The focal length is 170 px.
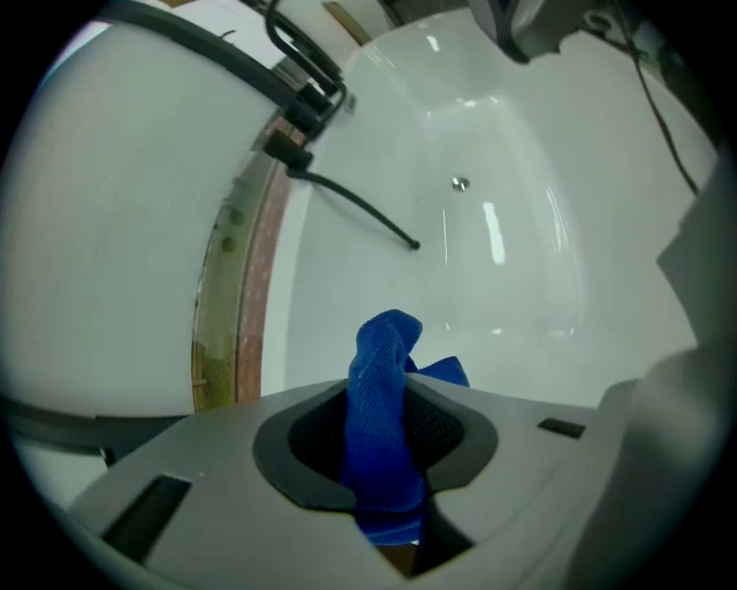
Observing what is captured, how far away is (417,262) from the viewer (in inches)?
17.91

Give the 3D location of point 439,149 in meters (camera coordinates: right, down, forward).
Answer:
(0.299, -0.614, 0.587)

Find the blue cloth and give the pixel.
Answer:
(386, 375)

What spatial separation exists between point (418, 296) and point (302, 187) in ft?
1.19

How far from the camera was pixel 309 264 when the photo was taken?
0.24 m

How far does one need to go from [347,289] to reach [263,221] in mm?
658

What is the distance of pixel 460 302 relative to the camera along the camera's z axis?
485mm

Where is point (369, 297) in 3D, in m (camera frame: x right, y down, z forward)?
(0.000, 0.009, 0.324)

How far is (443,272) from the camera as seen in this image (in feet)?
1.67

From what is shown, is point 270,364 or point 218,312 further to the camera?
point 218,312

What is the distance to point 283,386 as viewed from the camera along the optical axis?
20.0cm

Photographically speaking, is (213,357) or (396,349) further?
(213,357)

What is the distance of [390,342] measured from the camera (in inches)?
3.71

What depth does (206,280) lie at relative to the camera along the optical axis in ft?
1.62

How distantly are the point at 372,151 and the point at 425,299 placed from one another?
406 millimetres

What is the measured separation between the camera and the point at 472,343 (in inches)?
17.61

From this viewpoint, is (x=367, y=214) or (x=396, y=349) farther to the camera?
(x=367, y=214)

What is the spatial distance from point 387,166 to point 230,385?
0.94 meters
